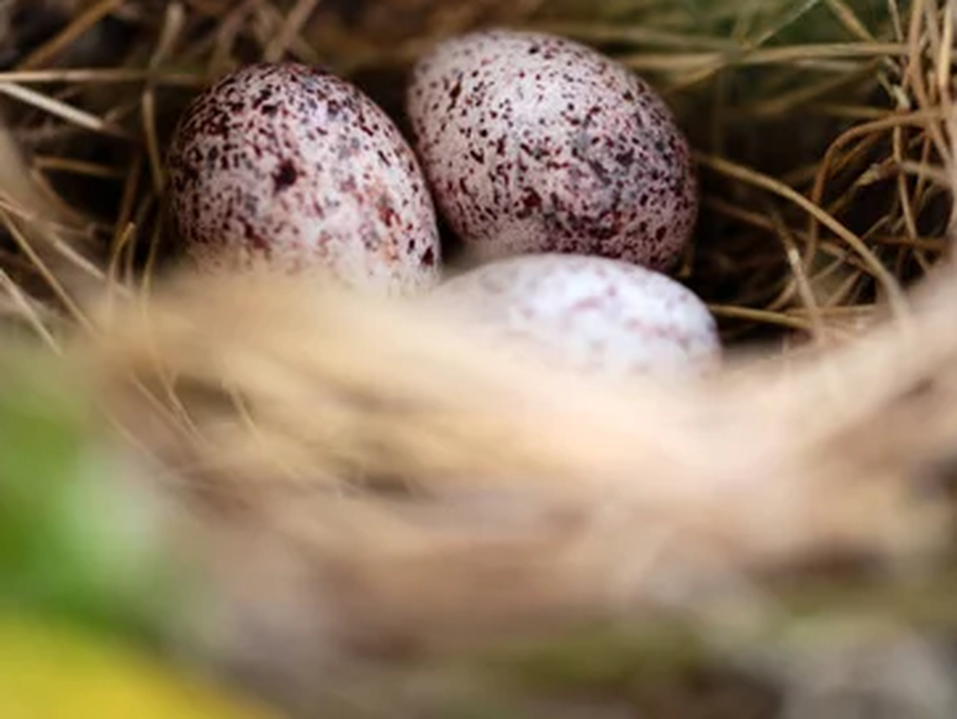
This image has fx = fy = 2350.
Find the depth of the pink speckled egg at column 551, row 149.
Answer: 147 millimeters
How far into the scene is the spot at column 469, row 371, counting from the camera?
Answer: 114 millimeters
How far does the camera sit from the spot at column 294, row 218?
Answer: 141 millimeters
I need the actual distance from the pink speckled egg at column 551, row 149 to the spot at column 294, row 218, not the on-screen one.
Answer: 17 millimeters
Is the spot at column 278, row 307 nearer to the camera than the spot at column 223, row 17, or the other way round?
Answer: the spot at column 278, row 307
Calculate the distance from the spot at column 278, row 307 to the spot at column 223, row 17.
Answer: 49 millimeters
